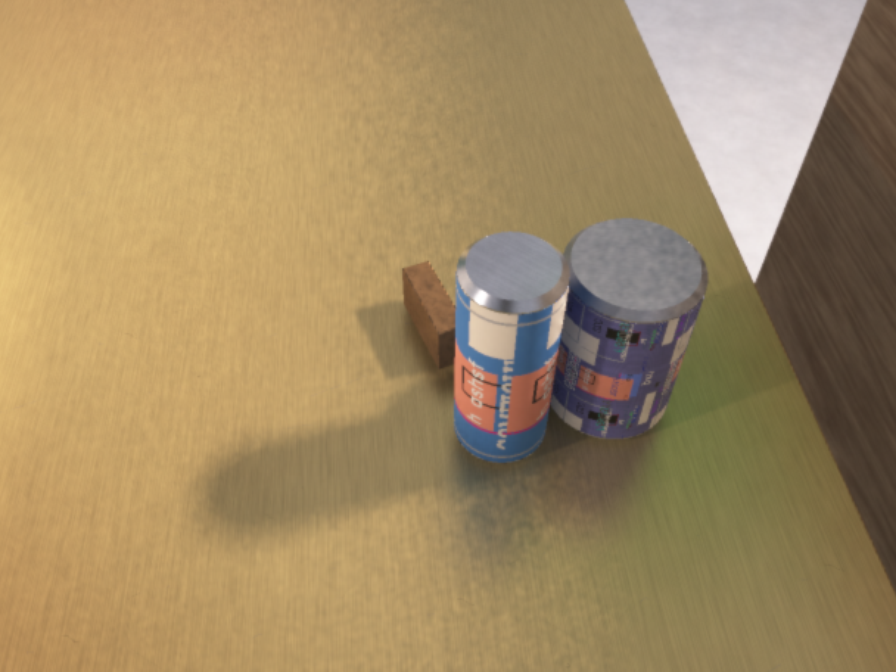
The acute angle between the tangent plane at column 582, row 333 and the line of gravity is 0°.
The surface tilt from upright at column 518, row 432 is 0°.
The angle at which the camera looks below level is 50°.
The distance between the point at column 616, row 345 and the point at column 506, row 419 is 7 cm.
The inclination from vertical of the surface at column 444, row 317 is 90°.
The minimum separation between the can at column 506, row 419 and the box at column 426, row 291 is 3 cm.
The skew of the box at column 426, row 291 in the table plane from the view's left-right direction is 67°.
